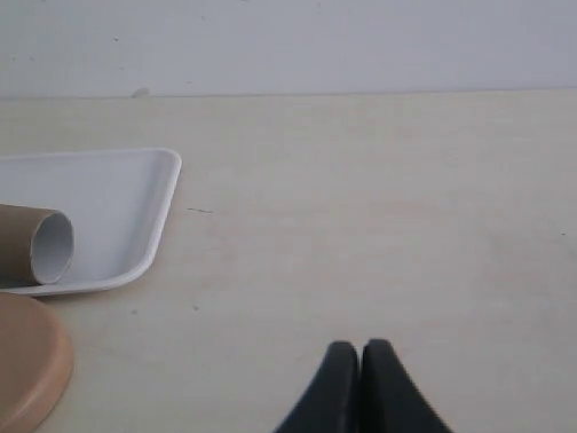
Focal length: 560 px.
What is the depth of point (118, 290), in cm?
40.1
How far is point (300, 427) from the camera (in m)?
0.082
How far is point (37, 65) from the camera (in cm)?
65.5
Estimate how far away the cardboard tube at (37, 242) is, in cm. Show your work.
Actual span ≈ 5.1 cm
Endpoints: (37, 209), (37, 283)
Apparent span = 283 - 209 = 74 px
Distance from the camera = focal length × actual span / apparent span = 560 × 5.1 / 74 = 38.6 cm
